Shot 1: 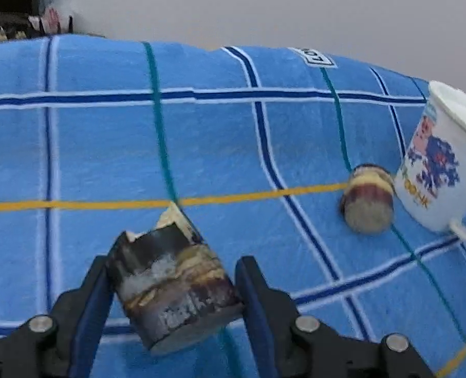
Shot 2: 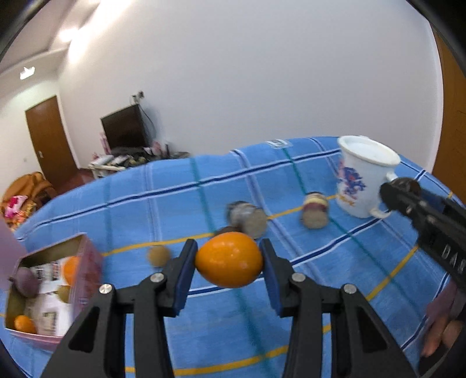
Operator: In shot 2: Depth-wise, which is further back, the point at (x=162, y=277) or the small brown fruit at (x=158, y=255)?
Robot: The farther one is the small brown fruit at (x=158, y=255).
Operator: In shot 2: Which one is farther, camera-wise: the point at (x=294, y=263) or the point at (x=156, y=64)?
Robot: The more distant is the point at (x=156, y=64).
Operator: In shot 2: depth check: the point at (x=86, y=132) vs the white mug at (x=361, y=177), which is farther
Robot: Farther: the point at (x=86, y=132)
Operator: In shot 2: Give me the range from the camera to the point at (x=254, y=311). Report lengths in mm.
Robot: It's roughly 134 millimetres from the lens.
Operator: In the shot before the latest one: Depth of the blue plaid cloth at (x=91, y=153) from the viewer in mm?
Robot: About 188 millimetres.
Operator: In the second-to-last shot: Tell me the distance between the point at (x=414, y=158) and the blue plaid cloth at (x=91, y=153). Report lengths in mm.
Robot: 245 millimetres
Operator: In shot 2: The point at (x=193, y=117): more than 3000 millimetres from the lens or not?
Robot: Nope.
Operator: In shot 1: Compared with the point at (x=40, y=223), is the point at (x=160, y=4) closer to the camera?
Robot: Nope.
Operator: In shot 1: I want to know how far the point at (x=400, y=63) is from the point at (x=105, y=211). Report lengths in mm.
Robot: It comes to 1122 millimetres.
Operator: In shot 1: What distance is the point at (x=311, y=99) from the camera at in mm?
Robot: That's 247 millimetres.
